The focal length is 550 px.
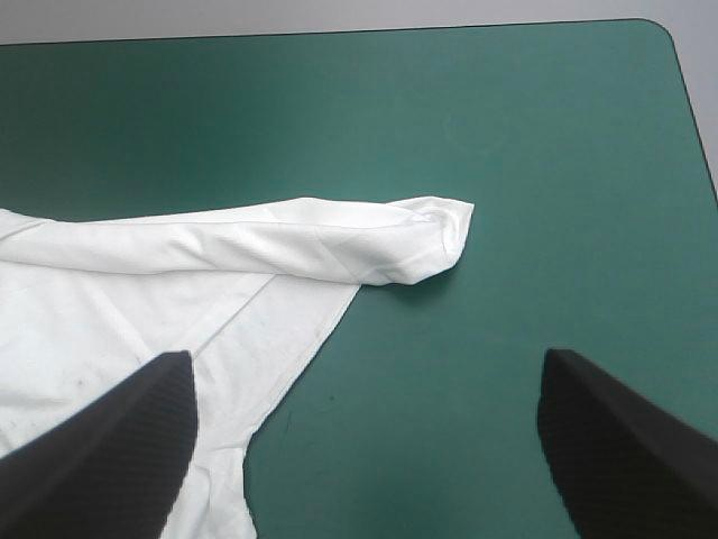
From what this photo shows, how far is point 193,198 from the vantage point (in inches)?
20.83

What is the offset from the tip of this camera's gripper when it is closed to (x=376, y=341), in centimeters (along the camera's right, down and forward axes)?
(1.4, 5.0, 34.0)

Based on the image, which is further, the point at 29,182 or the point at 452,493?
the point at 29,182

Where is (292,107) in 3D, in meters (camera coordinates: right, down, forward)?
(-0.067, -0.139, 0.567)

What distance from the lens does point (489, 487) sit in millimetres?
412

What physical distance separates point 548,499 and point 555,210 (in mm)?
239

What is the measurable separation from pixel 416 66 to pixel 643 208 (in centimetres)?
25.9

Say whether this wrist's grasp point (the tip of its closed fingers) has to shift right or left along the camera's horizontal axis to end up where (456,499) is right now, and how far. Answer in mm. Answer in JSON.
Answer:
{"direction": "right", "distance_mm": 70}

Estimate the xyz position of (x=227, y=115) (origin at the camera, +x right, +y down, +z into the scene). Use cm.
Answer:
(-13.4, -13.1, 56.8)

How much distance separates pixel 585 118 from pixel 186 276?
0.404 metres

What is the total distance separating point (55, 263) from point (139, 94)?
7.73 inches

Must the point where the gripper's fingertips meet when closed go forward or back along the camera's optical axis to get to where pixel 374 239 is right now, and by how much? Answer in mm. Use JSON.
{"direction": "forward", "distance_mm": 324}

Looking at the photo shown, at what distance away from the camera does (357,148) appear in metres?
0.542

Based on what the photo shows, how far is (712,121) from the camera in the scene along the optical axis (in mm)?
532

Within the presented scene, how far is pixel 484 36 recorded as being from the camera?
1.940ft

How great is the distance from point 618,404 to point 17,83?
68.0 cm

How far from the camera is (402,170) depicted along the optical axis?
20.81 inches

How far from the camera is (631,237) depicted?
1.596 feet

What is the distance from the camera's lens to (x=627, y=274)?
47.2 centimetres

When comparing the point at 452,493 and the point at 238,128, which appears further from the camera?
the point at 238,128

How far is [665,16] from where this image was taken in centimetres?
58.8

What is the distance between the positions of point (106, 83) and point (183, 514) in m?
0.434

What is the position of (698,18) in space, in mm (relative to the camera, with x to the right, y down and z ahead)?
(356, -235, 585)

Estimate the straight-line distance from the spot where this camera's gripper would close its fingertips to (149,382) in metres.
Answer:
0.045
